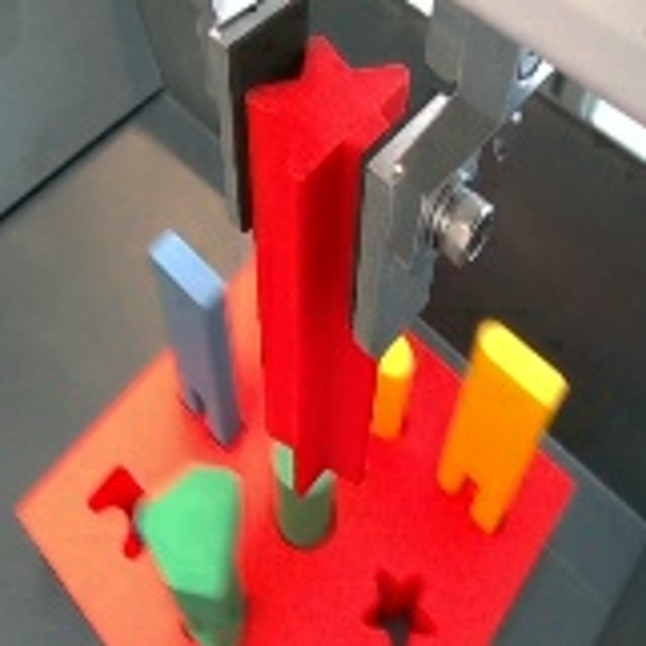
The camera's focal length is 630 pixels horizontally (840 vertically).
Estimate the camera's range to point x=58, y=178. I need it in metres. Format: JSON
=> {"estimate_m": 0.534}
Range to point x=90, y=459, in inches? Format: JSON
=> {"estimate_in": 14.2}
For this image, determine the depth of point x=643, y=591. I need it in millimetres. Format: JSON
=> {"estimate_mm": 374}
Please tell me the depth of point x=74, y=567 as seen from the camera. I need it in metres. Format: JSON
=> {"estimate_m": 0.329}
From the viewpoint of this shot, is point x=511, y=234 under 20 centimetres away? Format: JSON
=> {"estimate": false}
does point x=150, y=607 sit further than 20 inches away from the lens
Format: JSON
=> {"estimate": false}
